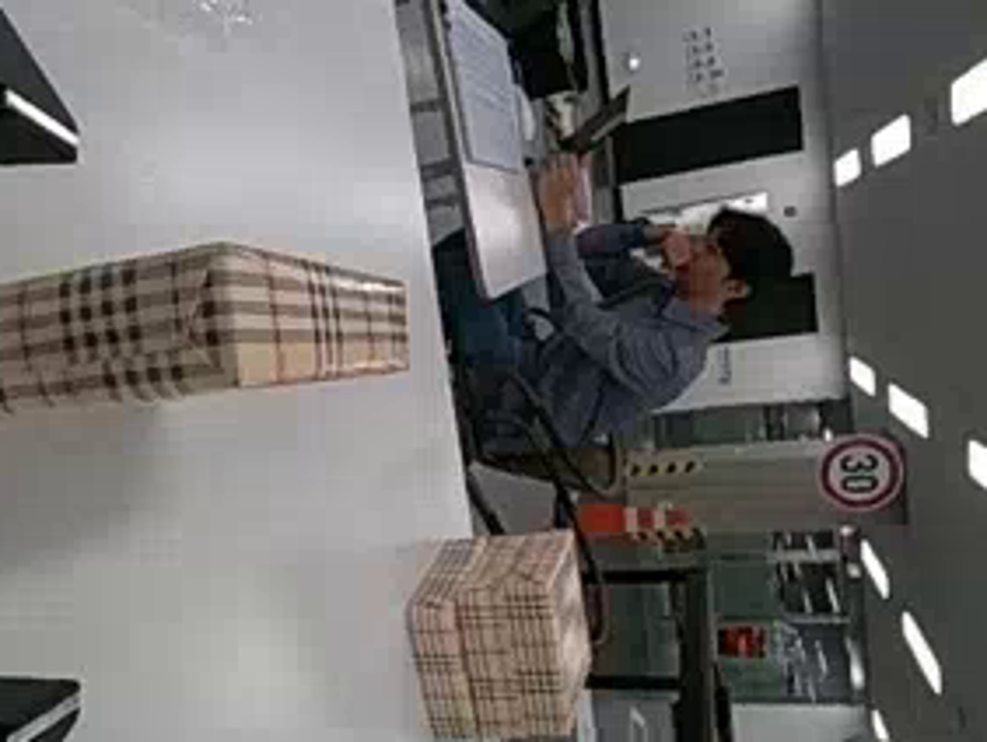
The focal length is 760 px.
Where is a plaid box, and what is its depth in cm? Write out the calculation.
Pixel: (180, 323)
Opposite edges: (136, 262), (153, 401)
Span in pixels = √((153 − 136)² + (401 − 262)²) = 140 px
Real span ≈ 3.0 cm
Distance from the camera = focal length × real span ÷ span in pixels = 760 × 3.0 ÷ 140 = 16.3 cm
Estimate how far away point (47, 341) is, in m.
0.169
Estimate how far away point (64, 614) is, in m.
0.234
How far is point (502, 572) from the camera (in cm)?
50.2
